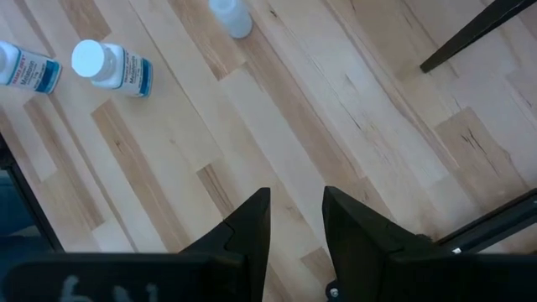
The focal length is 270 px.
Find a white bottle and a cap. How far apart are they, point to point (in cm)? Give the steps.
White bottle: at (118, 70), depth ~ 29.6 cm
Cap: at (88, 57), depth ~ 27.7 cm
Gap across the image ~ 2.2 cm
Depth gap = 29.6 - 27.7 = 1.9 cm
Distance = sqrt(gap across the image**2 + depth gap**2) = sqrt(2.2**2 + 1.9**2) = 2.9 cm
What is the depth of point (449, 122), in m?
0.29
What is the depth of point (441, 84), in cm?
29.6
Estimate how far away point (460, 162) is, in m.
0.29
